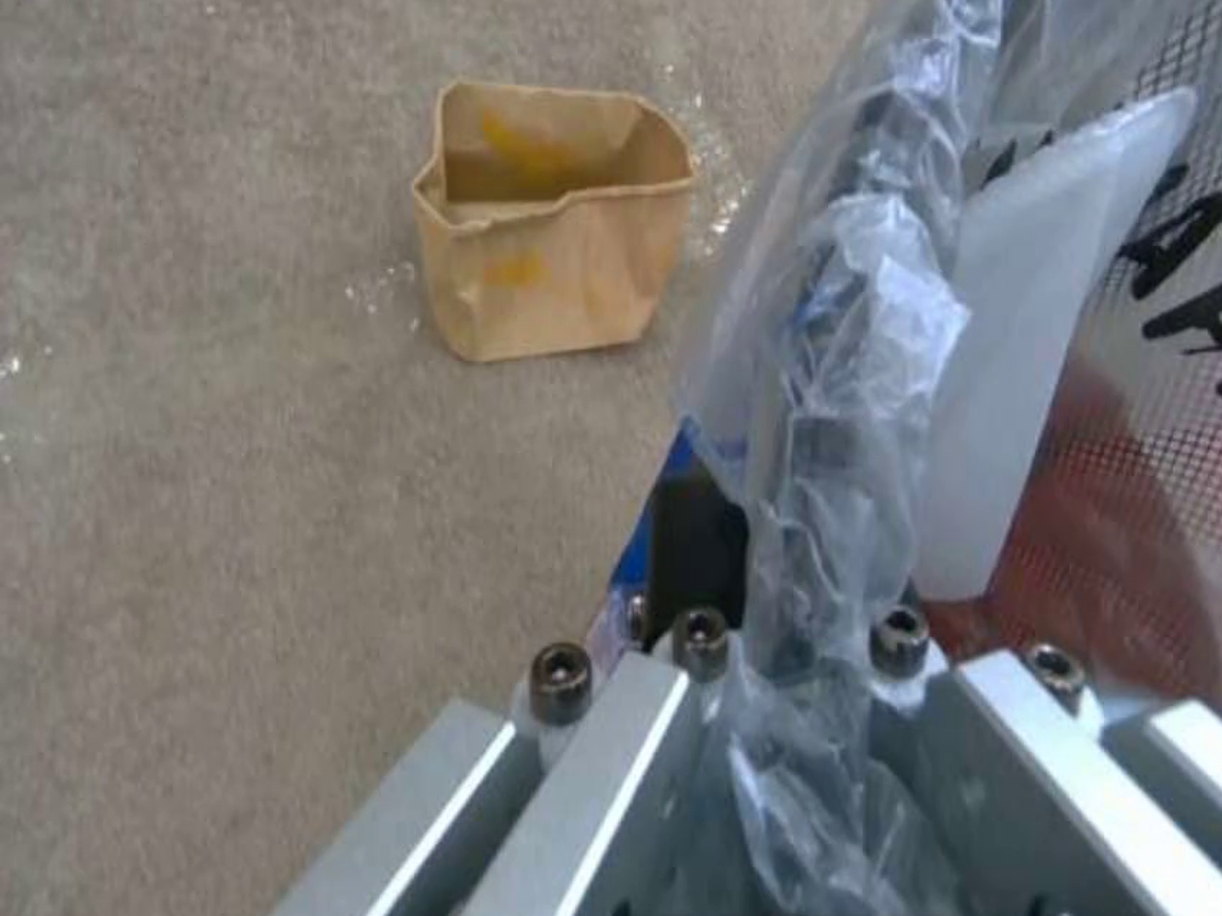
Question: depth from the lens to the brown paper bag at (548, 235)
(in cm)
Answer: 43.0 cm.

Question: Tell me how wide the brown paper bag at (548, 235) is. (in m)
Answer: It's about 0.166 m across.

